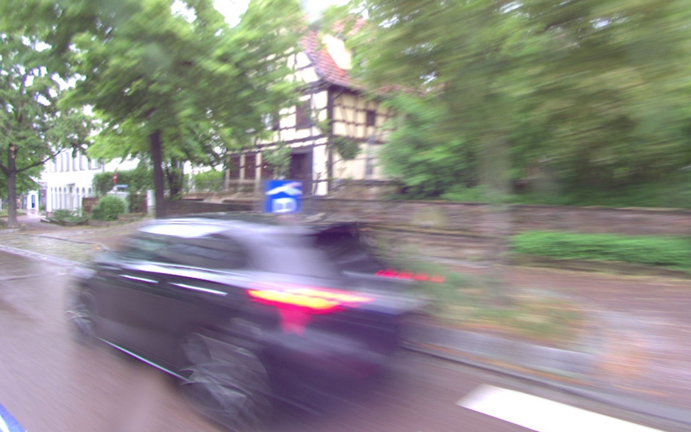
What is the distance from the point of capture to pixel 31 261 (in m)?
12.1

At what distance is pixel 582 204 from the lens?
892 centimetres

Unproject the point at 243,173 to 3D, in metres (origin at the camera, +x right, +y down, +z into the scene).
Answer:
(-5.54, -2.23, 22.99)

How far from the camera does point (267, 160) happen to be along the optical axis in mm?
21057

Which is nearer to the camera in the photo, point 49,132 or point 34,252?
point 34,252

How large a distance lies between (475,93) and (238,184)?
777 inches

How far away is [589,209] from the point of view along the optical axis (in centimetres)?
858

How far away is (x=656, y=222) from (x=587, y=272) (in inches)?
59.1

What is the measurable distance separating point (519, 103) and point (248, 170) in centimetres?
1997

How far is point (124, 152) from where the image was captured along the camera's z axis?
56.7 ft

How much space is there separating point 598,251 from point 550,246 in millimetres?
793

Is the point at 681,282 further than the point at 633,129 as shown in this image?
No

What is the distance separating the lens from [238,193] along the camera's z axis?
76.5 ft

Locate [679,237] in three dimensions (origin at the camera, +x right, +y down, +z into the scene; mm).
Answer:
(5903, 355, 7777)

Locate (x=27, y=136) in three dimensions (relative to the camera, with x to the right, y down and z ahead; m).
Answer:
(-17.22, -4.18, 22.50)

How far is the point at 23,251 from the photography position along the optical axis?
50.7 ft

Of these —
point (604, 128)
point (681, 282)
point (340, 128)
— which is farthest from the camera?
point (340, 128)

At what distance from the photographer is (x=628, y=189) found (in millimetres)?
10434

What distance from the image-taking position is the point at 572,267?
8.36 meters

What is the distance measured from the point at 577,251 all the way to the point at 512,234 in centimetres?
158

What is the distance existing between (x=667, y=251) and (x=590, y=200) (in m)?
1.89

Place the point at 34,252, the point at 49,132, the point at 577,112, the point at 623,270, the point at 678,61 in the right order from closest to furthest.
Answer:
1. the point at 678,61
2. the point at 577,112
3. the point at 623,270
4. the point at 34,252
5. the point at 49,132

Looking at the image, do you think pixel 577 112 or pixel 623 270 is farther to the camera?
pixel 623 270
